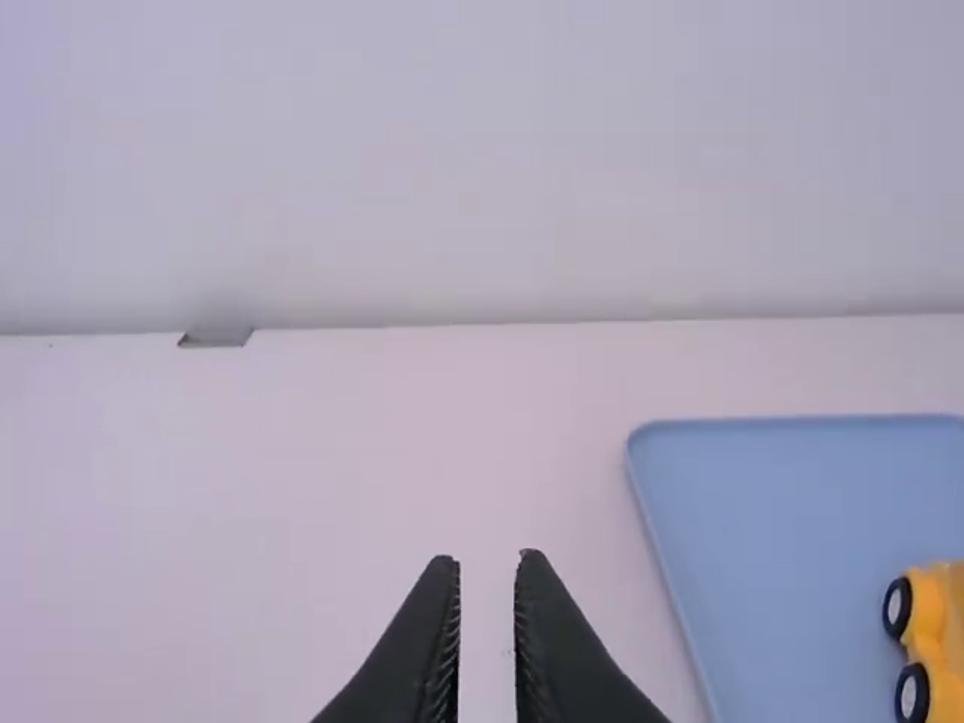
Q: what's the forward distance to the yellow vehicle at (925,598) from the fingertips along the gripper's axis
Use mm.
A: Approx. 121 mm
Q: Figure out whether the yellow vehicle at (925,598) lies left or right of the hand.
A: Right
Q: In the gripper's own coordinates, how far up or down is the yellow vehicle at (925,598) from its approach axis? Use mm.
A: 134 mm down
